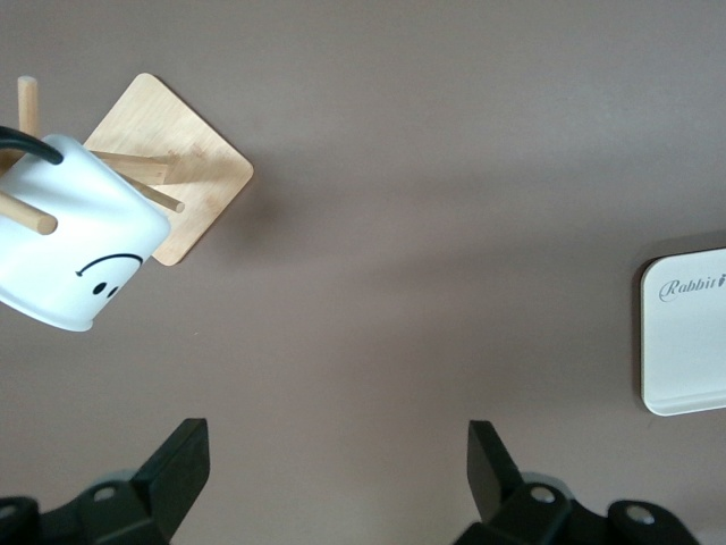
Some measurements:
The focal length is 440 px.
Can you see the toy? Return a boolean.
False
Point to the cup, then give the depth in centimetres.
(69, 244), 23.3 centimeters
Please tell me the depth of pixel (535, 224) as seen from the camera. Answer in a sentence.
The depth is 54.3 centimeters.
